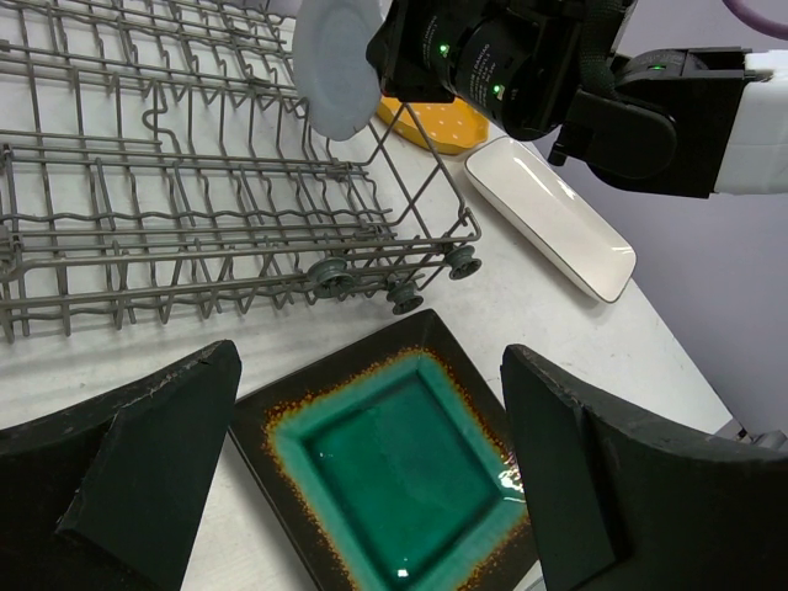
sideways move to the rack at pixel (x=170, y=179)	Left 179 mm.
gripper tip distance to the dark green-centred square plate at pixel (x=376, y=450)	225 mm.
the rack distance from lens	409 mm.
